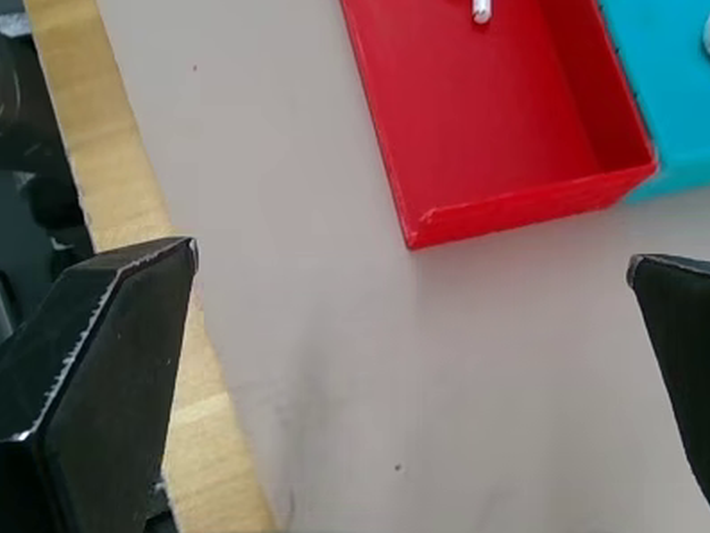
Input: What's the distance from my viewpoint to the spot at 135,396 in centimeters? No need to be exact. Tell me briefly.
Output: Close to 8 centimeters.
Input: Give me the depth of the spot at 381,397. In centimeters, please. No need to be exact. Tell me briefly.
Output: Depth: 22 centimeters.
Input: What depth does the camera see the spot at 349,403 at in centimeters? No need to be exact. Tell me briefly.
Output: The spot at 349,403 sits about 22 centimeters away.
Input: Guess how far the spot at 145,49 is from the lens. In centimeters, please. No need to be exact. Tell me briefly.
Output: Maybe 24 centimeters.
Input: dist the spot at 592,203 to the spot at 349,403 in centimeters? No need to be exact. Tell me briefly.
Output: I get 10 centimeters.
